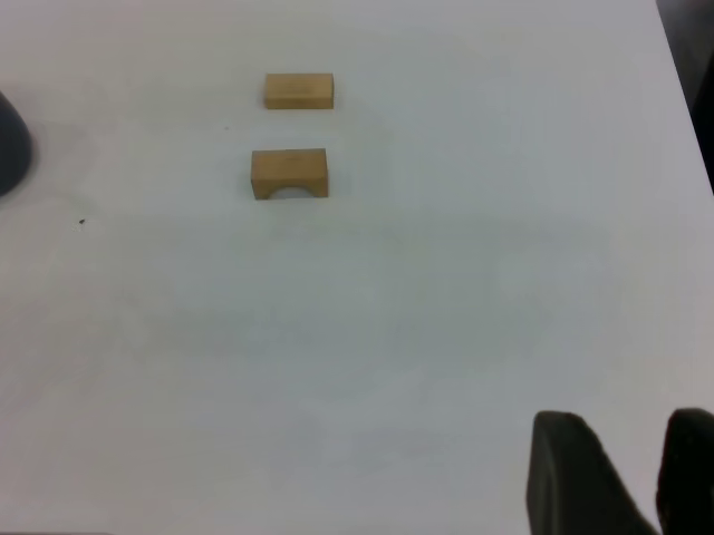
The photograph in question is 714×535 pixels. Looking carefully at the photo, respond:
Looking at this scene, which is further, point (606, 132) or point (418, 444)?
point (606, 132)

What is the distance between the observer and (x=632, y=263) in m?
0.539

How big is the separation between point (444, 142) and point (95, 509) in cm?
39.3

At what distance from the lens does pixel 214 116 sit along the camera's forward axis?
1.959 feet

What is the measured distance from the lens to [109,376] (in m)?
0.488

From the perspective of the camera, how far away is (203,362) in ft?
1.621

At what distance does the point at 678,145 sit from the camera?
59.4 cm

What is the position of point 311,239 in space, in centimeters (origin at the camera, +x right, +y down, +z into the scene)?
(-3.1, -2.8, 54.3)

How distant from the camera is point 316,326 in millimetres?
509

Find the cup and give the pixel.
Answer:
[9, 145]

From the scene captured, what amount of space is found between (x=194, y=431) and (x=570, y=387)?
26.8cm

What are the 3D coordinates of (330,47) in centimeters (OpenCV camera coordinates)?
(-1.9, -21.2, 63.8)

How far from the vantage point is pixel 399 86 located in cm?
61.9

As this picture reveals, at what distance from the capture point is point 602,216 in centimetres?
55.9

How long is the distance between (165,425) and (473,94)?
38.7 cm

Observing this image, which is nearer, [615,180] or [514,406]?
[514,406]

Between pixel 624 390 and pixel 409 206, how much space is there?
214 mm

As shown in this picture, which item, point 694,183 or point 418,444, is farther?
point 694,183
